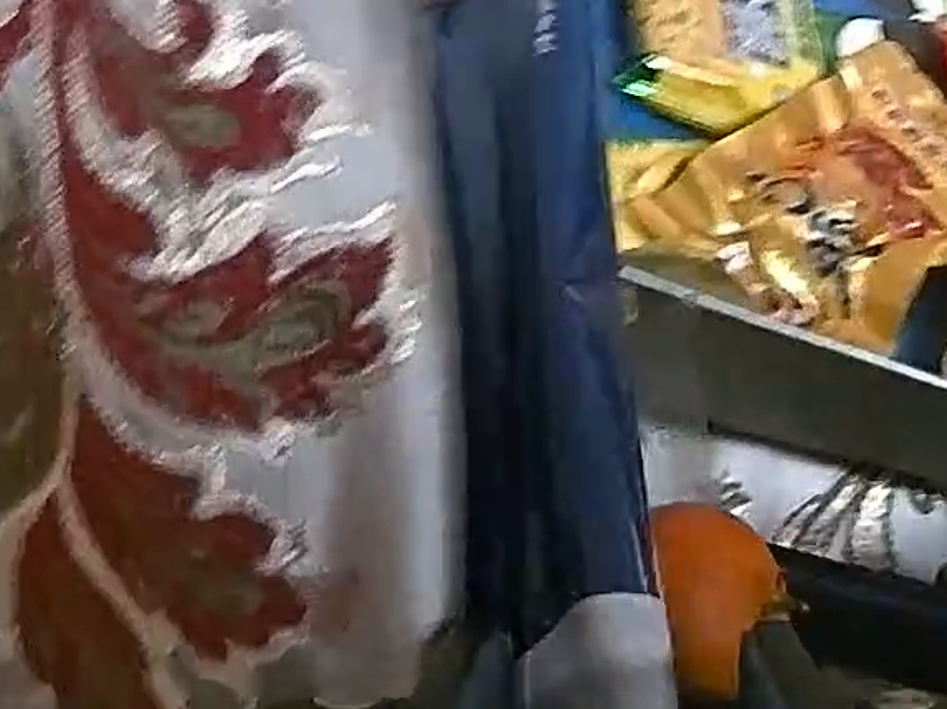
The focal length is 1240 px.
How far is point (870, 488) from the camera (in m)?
0.258
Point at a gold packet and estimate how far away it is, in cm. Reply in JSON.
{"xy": [827, 212], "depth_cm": 26.2}
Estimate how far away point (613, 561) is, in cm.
14.7
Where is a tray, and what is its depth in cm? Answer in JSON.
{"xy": [726, 369], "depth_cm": 22.1}
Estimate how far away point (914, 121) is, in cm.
29.1
